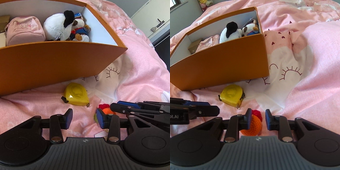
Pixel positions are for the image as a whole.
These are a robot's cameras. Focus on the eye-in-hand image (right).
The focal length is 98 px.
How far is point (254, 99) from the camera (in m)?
0.22
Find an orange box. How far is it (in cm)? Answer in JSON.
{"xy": [221, 62], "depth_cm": 17.8}
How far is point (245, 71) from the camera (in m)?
0.21
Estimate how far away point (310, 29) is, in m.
0.18
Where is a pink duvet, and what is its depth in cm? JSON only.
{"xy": [319, 78], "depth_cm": 14.4}
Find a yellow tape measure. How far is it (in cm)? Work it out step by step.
Location: (232, 94)
Edge pixels: (227, 104), (237, 85)
Size in the image = √((237 - 227)² + (104 - 85)²) = 21 px
True size ≈ 5.1 cm
Depth = focal length × true size / size in the image = 98 × 5.1 / 21 = 23.8 cm
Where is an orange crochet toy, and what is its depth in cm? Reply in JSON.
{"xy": [253, 126], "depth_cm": 12.5}
